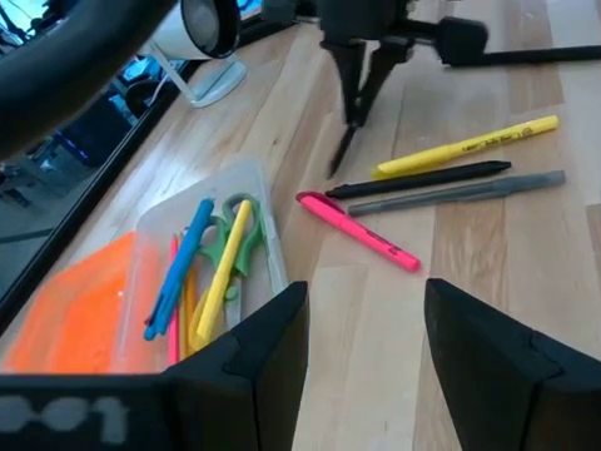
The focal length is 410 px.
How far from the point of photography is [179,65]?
75.4 cm

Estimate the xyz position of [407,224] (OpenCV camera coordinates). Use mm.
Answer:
(77, 0, 287)

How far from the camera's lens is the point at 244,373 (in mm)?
61

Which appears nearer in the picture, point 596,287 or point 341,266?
point 596,287

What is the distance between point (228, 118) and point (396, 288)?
397 mm

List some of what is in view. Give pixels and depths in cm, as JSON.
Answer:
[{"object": "pink pen", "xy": [362, 229], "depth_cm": 29.4}, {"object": "black pen", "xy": [423, 182], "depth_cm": 29.6}, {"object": "yellow pen", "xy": [468, 147], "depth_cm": 29.2}, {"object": "grey pen", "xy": [468, 192], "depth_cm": 26.9}]

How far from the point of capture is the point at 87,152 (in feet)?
10.540

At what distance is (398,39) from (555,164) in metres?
0.153

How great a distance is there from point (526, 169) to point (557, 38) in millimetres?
156

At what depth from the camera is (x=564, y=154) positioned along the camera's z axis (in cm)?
25.5

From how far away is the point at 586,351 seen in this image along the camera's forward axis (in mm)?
180

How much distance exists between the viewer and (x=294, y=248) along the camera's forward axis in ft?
1.089

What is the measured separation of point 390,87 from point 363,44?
0.296ft

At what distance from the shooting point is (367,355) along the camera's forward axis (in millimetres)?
239

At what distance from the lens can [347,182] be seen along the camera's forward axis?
0.351m

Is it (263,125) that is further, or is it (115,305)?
(263,125)

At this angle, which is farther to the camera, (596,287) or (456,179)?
(456,179)

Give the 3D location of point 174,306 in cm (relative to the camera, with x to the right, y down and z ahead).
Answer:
(-9.9, 6.4, 33.1)
